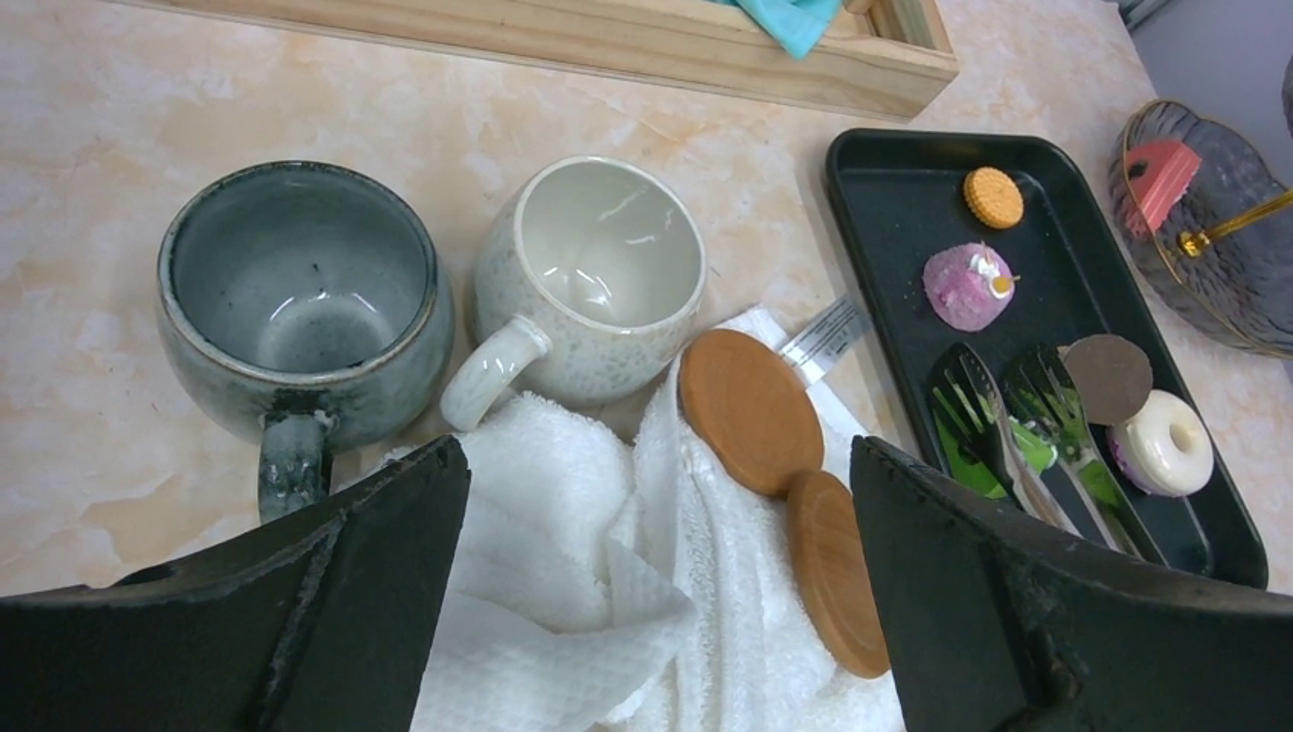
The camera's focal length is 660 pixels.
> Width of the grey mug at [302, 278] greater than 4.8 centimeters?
yes
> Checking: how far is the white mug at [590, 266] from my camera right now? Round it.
32 centimeters, roughly.
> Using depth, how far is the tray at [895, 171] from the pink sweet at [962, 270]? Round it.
Straight line: 10 centimeters.
